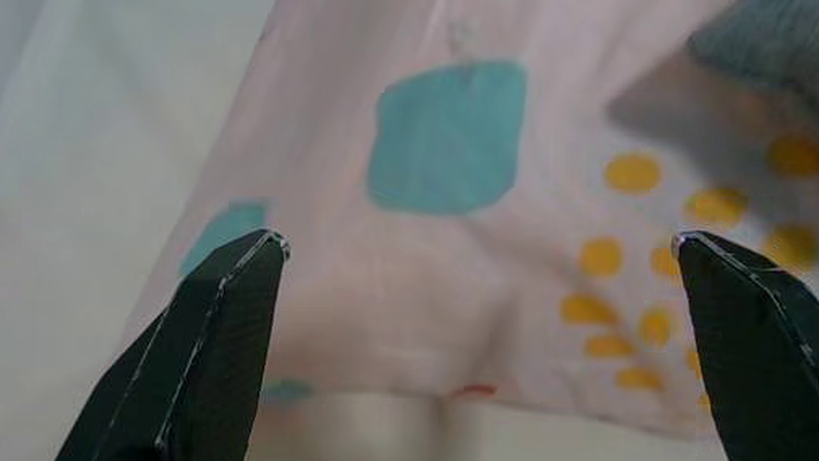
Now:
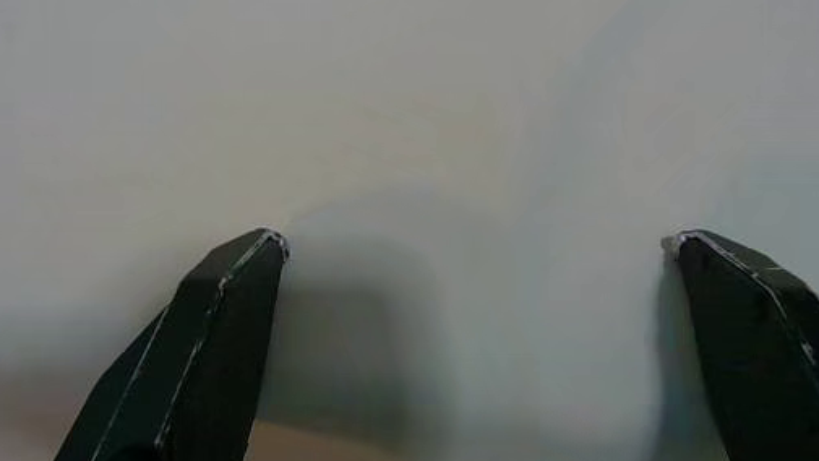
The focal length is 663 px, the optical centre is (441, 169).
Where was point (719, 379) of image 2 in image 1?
on the gripper
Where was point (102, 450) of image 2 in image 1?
on the gripper
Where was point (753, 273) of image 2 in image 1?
on the gripper
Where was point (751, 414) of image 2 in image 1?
on the gripper
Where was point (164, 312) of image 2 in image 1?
on the gripper
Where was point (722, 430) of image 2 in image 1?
on the gripper
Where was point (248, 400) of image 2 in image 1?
on the gripper
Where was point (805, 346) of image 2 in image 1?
on the gripper
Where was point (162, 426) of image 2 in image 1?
on the gripper
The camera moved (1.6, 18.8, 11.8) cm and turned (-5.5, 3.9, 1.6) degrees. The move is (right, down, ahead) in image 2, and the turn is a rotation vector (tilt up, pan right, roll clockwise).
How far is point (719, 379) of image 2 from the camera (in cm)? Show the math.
Match in image 1: it moves with the camera, so can't triangulate
Estimated depth ≈ 9.2 cm
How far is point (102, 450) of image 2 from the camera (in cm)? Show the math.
Match in image 1: it moves with the camera, so can't triangulate
Estimated depth ≈ 6.5 cm
